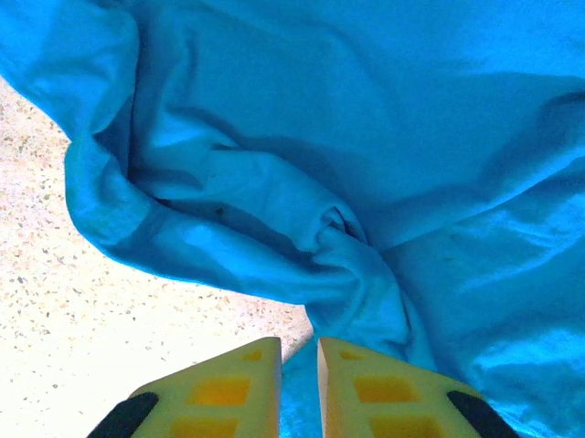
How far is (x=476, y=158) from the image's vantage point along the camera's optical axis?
0.676 ft

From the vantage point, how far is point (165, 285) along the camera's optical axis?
22.7cm

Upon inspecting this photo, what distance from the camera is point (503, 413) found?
0.205 metres

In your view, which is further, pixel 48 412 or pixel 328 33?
pixel 48 412

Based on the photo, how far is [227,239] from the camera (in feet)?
0.705

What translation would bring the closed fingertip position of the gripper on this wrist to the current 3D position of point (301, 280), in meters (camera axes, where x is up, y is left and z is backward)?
(0.001, -0.003, -0.114)

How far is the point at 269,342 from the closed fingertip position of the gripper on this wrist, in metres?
0.012

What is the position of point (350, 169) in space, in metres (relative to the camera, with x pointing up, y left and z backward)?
(0.032, -0.034, -0.212)

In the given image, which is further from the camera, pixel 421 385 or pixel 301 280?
pixel 301 280

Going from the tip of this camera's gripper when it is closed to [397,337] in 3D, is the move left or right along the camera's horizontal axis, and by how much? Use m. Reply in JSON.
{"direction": "right", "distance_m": 0.059}

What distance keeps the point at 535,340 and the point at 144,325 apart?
0.772ft

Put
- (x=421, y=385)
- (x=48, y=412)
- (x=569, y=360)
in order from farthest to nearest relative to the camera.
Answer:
1. (x=48, y=412)
2. (x=569, y=360)
3. (x=421, y=385)

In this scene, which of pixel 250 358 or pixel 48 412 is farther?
pixel 48 412

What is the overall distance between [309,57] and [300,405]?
211 mm

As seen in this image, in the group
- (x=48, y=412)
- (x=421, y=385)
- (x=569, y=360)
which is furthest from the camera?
(x=48, y=412)

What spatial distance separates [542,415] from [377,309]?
113 millimetres

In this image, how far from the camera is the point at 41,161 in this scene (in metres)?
0.231

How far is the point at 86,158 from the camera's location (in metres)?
0.194

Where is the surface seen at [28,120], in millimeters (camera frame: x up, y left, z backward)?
(66, 172, -230)

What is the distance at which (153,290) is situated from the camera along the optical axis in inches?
8.95

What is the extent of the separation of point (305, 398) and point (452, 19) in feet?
0.789

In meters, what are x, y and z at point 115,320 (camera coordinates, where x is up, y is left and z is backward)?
(-0.064, 0.115, -0.230)

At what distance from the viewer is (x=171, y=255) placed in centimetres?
21.9

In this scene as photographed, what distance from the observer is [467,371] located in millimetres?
208

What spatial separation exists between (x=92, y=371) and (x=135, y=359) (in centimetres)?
3.1

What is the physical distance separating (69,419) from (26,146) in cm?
18.3

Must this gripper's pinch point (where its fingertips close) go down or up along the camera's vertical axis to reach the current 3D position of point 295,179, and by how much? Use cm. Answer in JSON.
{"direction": "up", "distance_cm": 6.0}
